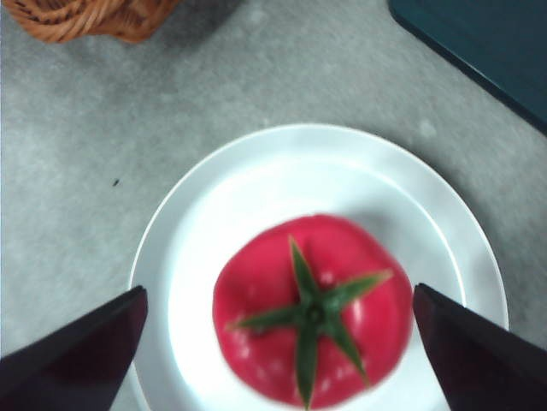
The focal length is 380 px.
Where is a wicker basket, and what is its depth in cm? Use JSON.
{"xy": [85, 17], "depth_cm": 19.7}
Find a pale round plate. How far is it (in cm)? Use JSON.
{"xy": [256, 187], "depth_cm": 21.7}
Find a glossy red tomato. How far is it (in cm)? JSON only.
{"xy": [311, 308], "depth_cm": 13.9}
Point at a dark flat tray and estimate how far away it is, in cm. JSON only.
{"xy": [479, 42], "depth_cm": 20.0}
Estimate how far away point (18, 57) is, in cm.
28.7
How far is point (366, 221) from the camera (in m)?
0.199
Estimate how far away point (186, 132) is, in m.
0.240
